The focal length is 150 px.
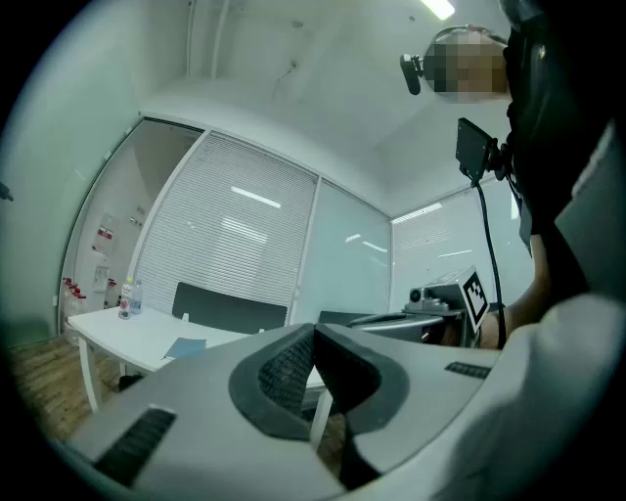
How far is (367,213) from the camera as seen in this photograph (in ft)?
5.93

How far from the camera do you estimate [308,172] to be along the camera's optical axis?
58.78 inches

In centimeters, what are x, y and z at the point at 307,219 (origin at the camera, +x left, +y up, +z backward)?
(4.4, 27.7, -136.7)

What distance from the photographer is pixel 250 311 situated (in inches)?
37.44

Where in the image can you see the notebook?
(185, 348)

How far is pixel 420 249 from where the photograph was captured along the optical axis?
159.2 cm

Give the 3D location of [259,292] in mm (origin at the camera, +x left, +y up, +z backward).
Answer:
(392, -321, -1041)

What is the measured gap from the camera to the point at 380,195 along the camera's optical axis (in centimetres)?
202.2

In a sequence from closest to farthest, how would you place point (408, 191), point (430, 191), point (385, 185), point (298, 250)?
point (298, 250) → point (430, 191) → point (408, 191) → point (385, 185)

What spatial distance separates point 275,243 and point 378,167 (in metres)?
2.24

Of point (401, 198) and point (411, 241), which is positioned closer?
point (411, 241)

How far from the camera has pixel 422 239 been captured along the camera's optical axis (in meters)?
1.61

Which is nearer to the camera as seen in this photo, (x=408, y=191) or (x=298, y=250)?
(x=298, y=250)

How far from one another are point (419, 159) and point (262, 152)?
218.9 centimetres

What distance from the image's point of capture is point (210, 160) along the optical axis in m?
1.04

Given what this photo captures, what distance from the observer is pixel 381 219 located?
6.354 feet

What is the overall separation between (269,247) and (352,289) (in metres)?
0.91

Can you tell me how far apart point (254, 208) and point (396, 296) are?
6.098 feet
